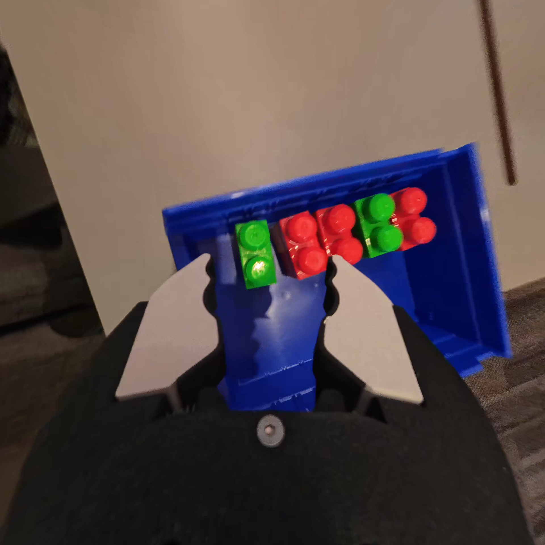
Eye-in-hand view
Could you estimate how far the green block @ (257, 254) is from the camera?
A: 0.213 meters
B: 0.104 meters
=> A
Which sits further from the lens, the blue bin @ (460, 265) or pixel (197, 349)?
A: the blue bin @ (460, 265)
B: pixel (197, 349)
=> A
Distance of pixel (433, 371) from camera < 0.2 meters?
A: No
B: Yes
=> B
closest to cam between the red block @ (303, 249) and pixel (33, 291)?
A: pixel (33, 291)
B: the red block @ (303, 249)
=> B
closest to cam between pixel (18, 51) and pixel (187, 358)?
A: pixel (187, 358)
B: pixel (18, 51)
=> A
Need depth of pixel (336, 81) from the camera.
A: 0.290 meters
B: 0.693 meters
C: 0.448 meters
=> A
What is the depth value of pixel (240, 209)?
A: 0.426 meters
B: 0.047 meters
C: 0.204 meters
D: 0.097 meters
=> C
